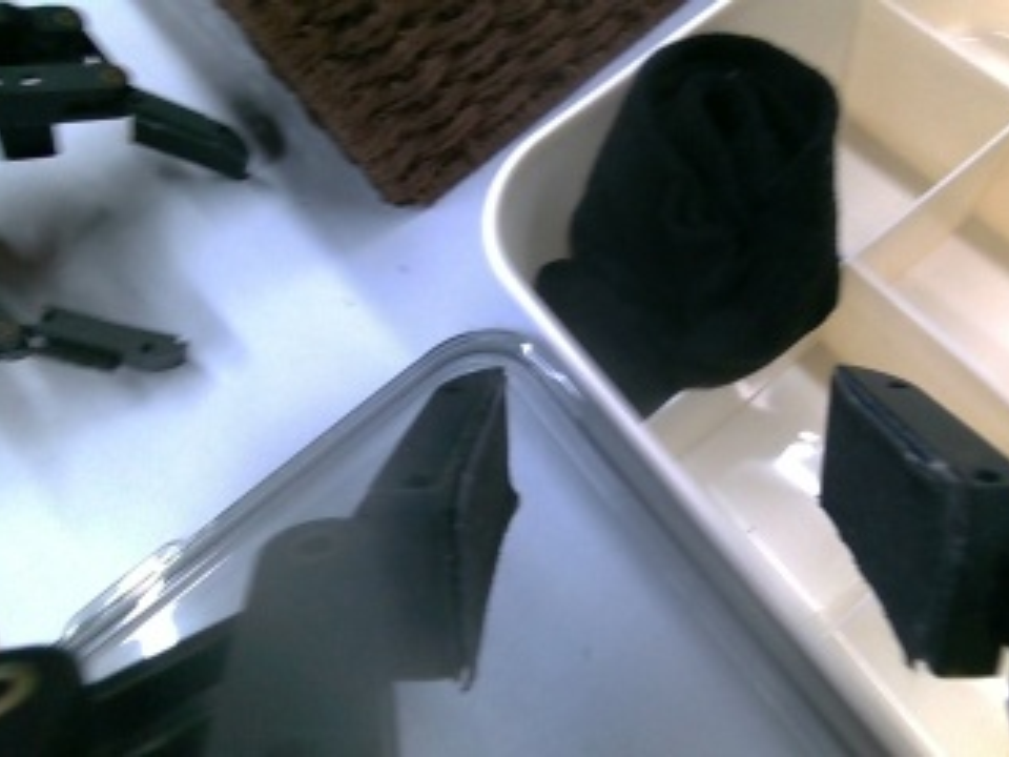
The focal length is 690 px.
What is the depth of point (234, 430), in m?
0.228
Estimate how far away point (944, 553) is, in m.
0.070
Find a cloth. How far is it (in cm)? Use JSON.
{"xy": [695, 285], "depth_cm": 14.7}
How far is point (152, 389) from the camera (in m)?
0.239
